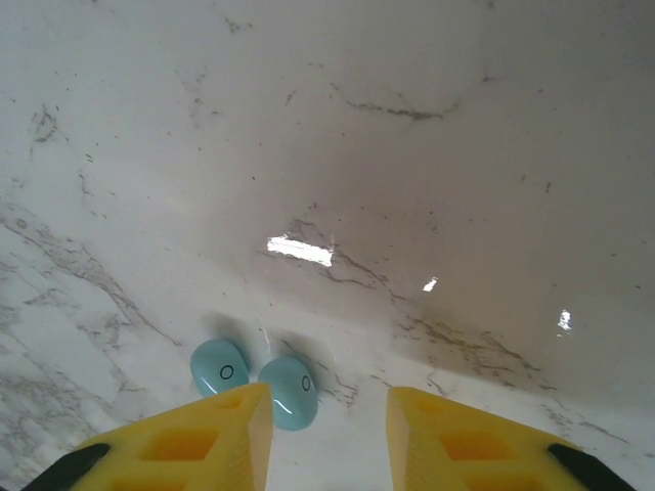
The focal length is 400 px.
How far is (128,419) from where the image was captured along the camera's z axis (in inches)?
6.79

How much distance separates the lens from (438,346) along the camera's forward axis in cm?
9.8

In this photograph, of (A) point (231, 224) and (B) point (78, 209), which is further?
(B) point (78, 209)

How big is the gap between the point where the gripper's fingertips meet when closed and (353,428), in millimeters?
35

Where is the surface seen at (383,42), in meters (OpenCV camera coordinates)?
(0.010, -0.037, 0.073)

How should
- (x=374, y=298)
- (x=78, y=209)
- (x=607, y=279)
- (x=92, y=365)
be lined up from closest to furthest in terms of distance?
(x=607, y=279) → (x=374, y=298) → (x=78, y=209) → (x=92, y=365)

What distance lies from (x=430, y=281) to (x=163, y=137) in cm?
7.5

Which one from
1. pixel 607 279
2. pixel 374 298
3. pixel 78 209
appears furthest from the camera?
pixel 78 209

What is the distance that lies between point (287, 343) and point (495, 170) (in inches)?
2.90

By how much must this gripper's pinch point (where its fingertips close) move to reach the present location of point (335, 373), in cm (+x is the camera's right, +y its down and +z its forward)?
(0.1, 0.1, 2.1)

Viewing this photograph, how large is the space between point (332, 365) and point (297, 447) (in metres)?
0.04

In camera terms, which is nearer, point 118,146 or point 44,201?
point 118,146

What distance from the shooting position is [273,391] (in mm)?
108

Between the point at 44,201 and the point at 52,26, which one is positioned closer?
the point at 52,26

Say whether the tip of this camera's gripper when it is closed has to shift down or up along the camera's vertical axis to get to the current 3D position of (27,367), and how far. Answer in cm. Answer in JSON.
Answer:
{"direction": "down", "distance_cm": 2.2}

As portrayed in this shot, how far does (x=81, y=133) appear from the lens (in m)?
0.11

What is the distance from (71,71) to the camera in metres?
0.10

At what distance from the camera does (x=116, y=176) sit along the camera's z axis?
4.45 inches

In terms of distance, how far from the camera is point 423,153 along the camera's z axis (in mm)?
79

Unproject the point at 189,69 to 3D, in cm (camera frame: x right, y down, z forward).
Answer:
(-3.2, -4.0, 9.0)

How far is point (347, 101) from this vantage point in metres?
0.08

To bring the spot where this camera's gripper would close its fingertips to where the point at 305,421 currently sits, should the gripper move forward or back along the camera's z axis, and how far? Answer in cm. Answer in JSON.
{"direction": "forward", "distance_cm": 1.8}

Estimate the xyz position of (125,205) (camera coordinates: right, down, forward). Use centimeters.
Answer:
(-6.0, -1.2, 11.7)

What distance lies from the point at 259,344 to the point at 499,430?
0.239ft

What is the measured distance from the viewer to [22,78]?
11.0cm

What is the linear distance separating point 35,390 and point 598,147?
0.804 feet

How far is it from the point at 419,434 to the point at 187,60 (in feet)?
0.29
